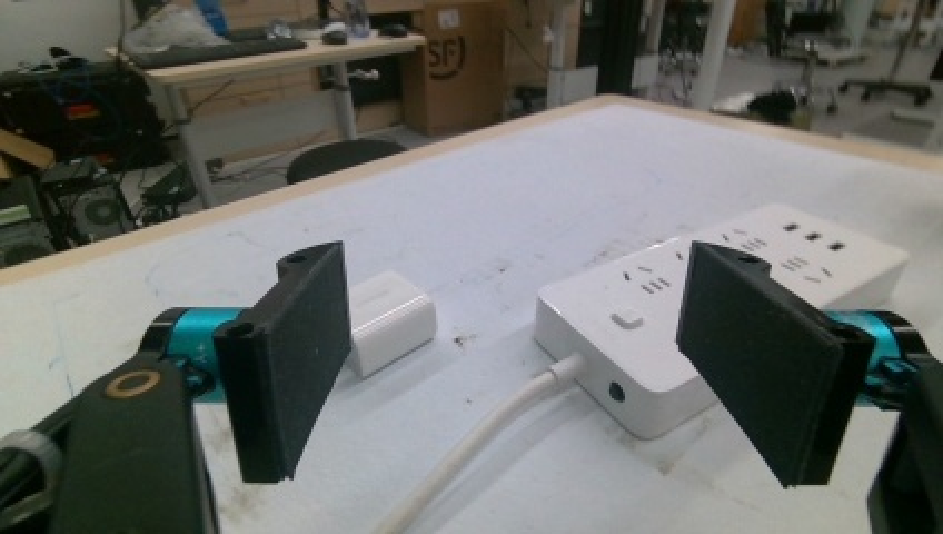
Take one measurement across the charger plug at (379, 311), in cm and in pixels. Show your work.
Real size ≈ 4.5 cm
Edges: (364, 284), (404, 355)
Apparent size = √((404 − 364)² + (355 − 284)²) = 81 px
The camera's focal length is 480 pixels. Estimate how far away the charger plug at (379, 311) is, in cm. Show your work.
Distance = focal length × real size / apparent size = 480 × 4.5 / 81 = 26.7 cm
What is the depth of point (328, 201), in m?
0.427
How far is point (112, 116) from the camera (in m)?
2.147
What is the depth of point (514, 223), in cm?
38.5
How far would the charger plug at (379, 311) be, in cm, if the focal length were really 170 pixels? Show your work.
Distance = focal length × real size / apparent size = 170 × 4.5 / 81 = 9.4 cm
